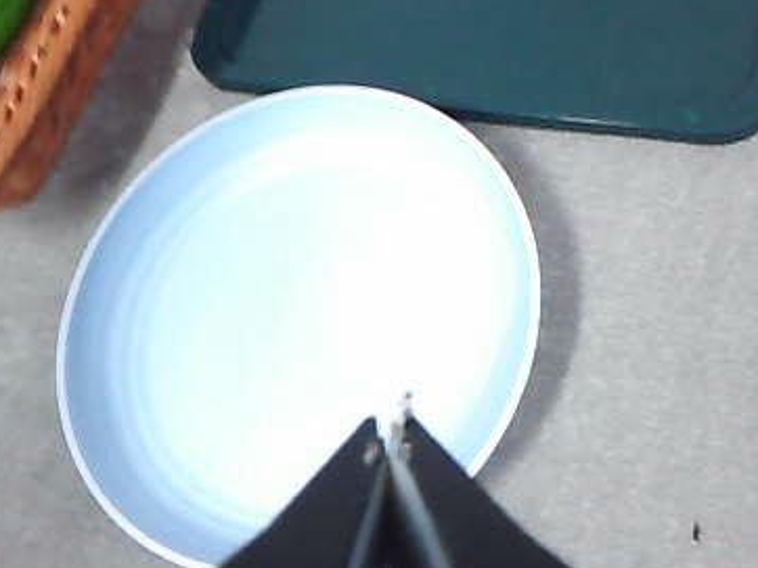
Q: what's the side-to-side gap from the fingers to the plate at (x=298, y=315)
Give it in centimetres.
A: The TCP must translate sideways to align with the plate, by 3.8 centimetres to the left.
Q: If I'm looking through this camera, how far away is the plate in centimetres?
A: Seen from the camera, the plate lies at a depth of 38.9 centimetres.
